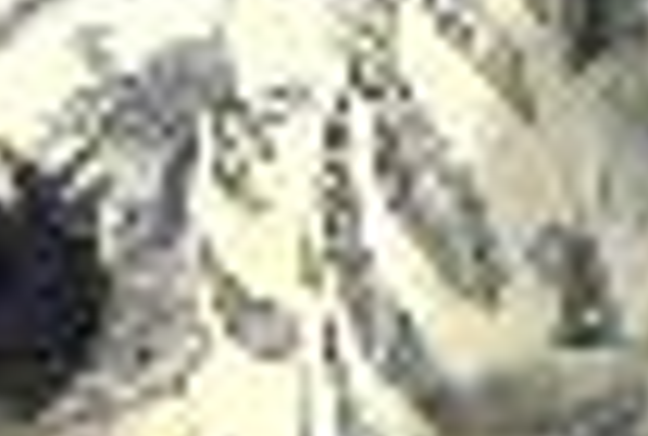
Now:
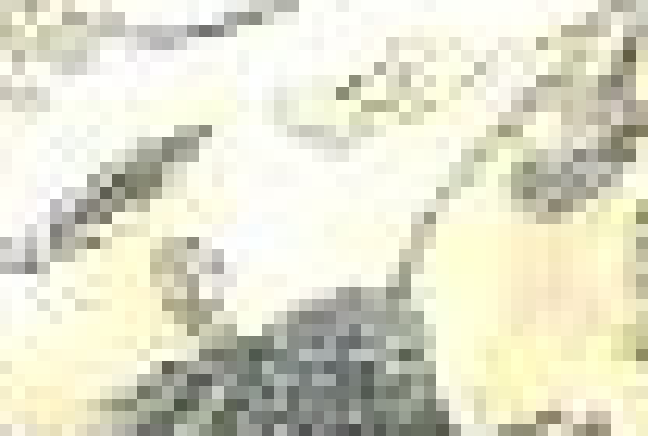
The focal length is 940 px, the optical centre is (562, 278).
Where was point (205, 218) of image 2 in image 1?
[102, 10]
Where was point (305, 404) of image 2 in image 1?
[159, 100]
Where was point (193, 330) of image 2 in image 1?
[95, 71]
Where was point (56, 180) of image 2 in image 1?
out of view
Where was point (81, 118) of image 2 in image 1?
out of view
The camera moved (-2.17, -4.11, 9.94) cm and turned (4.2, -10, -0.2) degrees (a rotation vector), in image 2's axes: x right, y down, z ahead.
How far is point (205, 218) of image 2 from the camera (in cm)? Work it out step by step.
Match in image 1: (102, 10)
Lens distortion: too large to triangulate
Estimated depth ≈ 13.6 cm
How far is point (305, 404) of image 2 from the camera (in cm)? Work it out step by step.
Match in image 1: (159, 100)
Lens distortion: too large to triangulate
Estimated depth ≈ 11.4 cm
